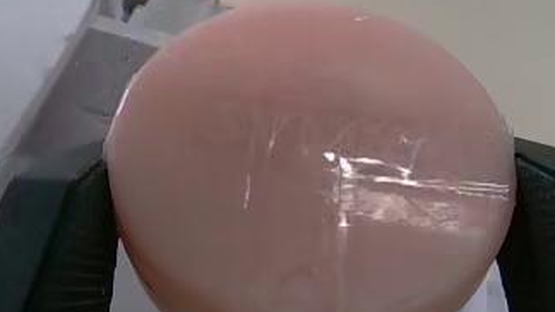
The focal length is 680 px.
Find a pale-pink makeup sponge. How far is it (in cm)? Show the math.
Location: (312, 182)
Endpoints: (142, 283), (475, 80)
Apparent size = sqrt((475 - 142)^2 + (283 - 80)^2) = 390 px
True size: about 5.4 cm
Depth = focal length * true size / apparent size = 680 * 5.4 / 390 = 9.4 cm
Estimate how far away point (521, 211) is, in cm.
9.0
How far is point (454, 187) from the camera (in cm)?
8.7
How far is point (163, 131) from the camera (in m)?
0.091
